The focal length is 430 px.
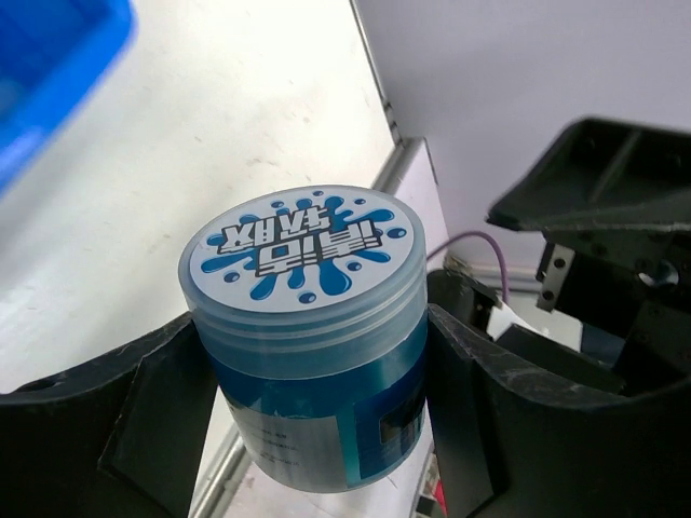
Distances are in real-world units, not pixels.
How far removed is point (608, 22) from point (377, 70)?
262mm

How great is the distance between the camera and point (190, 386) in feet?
0.35

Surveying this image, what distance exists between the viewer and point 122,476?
7.5 centimetres

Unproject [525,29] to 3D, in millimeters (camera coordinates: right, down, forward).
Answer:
(211, -262, 470)

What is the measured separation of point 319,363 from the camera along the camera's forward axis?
0.09 metres

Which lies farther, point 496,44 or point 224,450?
point 496,44

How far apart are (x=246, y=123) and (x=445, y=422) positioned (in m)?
0.29

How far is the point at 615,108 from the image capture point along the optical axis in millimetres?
496

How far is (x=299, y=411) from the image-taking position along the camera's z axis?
0.10m

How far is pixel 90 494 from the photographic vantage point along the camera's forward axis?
6.9cm

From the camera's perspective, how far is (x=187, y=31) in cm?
28.2

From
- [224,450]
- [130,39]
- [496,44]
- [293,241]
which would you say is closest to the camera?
[293,241]

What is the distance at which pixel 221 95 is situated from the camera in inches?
12.28

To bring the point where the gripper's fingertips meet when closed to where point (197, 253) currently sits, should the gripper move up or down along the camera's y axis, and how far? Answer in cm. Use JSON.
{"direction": "up", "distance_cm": 1.9}

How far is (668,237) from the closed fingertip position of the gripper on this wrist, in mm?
149

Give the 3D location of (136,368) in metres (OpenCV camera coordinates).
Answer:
(-0.041, 0.021, 0.085)

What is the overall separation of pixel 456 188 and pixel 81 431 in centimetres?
68.2

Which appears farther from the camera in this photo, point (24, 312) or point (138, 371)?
point (24, 312)

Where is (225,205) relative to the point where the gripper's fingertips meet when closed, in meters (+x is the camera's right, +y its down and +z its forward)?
(-0.080, -0.061, 0.174)

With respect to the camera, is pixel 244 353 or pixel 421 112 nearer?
pixel 244 353

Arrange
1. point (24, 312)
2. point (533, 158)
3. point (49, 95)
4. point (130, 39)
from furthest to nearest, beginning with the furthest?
point (533, 158), point (24, 312), point (130, 39), point (49, 95)

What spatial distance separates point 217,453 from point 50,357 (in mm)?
163

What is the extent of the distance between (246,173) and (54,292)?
165 mm

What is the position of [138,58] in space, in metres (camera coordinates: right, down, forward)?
(-0.121, -0.124, 0.255)

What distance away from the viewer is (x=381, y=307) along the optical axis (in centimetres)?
9.0

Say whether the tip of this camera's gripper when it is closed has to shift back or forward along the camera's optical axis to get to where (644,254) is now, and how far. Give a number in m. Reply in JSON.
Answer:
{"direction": "forward", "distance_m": 0.033}

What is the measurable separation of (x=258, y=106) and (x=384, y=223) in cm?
27.5
